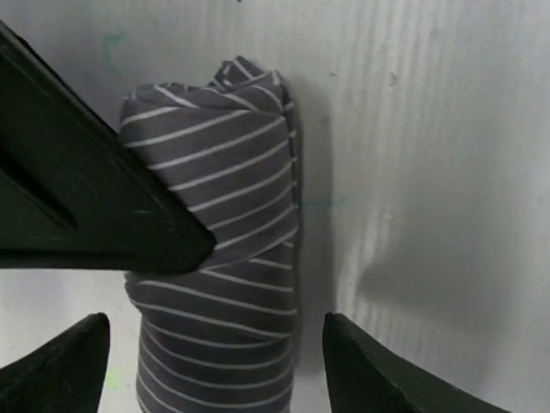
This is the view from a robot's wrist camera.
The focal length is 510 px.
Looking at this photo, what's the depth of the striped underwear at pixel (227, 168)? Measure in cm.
13.3
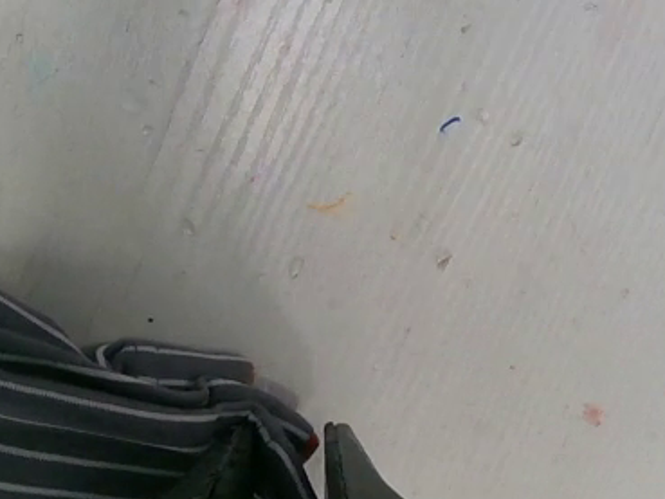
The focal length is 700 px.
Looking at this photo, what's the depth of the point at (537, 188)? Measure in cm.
17.0
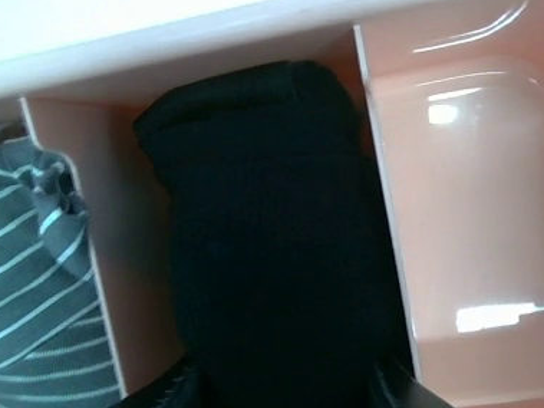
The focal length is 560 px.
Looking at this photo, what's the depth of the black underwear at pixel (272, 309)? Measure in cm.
11.2
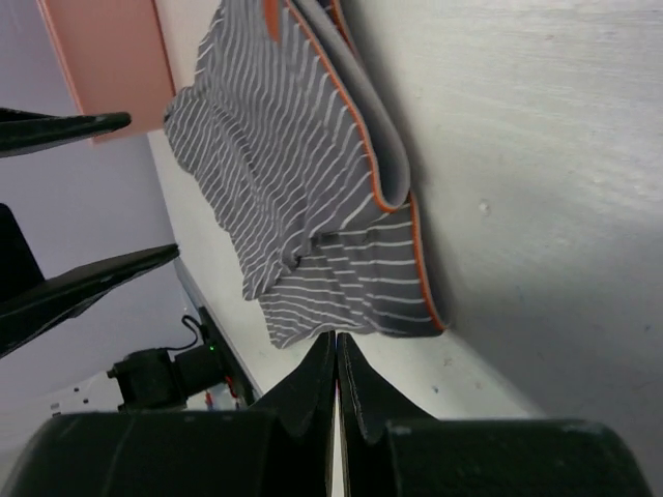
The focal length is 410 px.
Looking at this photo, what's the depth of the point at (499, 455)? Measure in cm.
3.2
